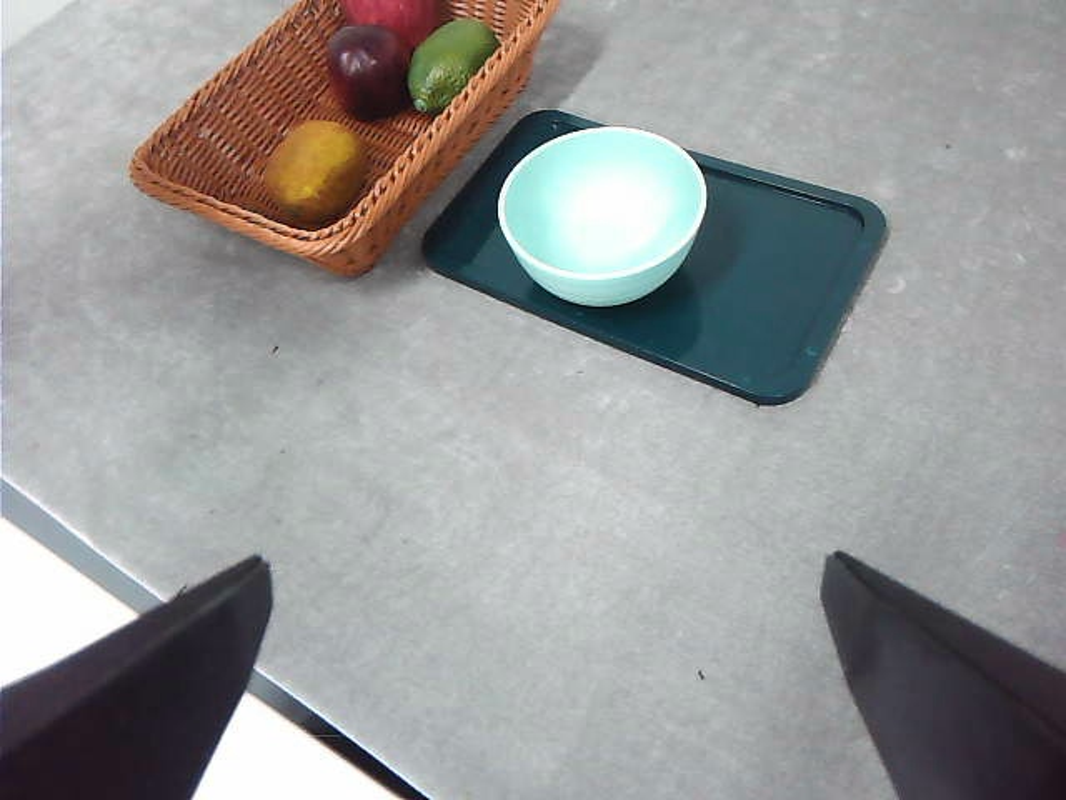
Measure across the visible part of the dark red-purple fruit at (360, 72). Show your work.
Physical span ≈ 5.4 cm
Edge pixels: (330, 72), (407, 72)
Span in pixels = 407 − 330 = 77 px
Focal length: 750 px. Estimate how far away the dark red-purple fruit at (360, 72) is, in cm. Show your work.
Distance = focal length × physical span / span in pixels = 750 × 5.4 / 77 = 52.6 cm
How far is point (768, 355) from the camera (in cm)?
43.0
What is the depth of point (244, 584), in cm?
11.4
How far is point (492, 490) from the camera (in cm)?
41.2
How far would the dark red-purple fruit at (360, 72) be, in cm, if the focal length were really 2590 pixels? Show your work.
Distance = focal length × physical span / span in pixels = 2590 × 5.4 / 77 = 181.6 cm
